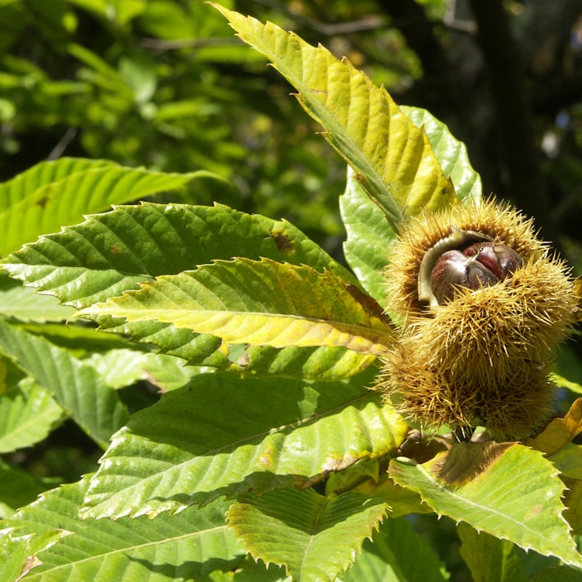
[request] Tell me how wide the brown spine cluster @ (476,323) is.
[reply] 59 mm
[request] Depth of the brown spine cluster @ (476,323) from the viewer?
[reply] 373 mm
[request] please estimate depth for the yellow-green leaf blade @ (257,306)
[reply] 375 mm
